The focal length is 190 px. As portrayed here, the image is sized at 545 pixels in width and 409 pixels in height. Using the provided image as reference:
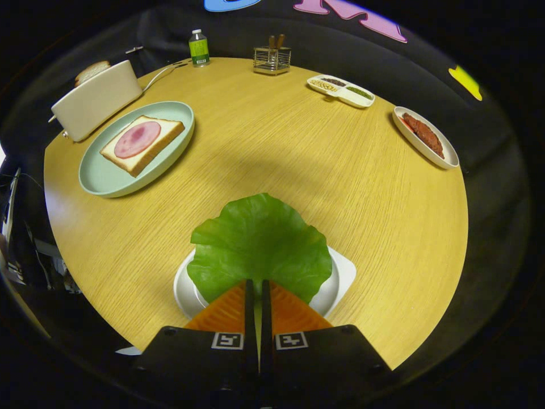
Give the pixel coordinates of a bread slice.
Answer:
(92, 71)

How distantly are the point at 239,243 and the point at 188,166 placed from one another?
0.464 feet

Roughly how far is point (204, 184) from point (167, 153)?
0.08m

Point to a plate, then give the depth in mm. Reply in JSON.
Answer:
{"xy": [108, 179], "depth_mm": 183}

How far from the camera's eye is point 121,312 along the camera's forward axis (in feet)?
0.38

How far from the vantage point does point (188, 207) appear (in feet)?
0.62

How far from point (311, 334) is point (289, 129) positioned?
0.935ft

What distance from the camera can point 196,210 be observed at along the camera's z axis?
188 millimetres

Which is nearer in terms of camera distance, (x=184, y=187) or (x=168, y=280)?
(x=168, y=280)

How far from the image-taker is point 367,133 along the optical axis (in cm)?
27.4

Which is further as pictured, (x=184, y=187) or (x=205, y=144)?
(x=205, y=144)

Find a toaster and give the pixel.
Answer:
[96,99]

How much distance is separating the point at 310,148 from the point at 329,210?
0.353ft

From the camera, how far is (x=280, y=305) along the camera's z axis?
10.1cm

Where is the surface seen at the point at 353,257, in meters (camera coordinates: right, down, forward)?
(0.085, 0.062, 0.174)

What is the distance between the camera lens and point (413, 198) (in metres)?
0.21

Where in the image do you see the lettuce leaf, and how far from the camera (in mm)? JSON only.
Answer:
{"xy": [260, 244], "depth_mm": 146}

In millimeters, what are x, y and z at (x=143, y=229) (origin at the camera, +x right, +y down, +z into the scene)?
(-142, 31, 170)

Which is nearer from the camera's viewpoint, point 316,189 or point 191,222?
point 191,222

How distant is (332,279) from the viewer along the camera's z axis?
151 mm

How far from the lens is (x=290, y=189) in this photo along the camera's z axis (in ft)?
0.69
